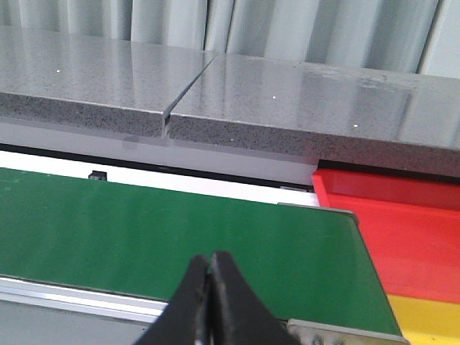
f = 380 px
you're the gripper. is the yellow tray @ 429,328 less than 0.1m from your fingertips? Answer in JSON.
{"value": false}
